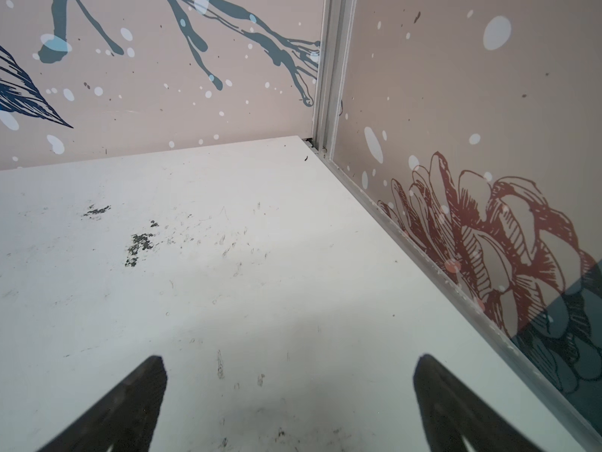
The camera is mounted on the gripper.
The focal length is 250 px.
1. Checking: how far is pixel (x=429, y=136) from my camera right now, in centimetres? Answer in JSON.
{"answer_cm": 31}
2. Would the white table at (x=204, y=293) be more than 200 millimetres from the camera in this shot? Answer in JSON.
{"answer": true}
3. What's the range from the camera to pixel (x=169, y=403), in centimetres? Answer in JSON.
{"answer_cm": 17}
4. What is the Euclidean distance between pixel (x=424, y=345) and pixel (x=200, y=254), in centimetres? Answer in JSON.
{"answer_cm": 23}
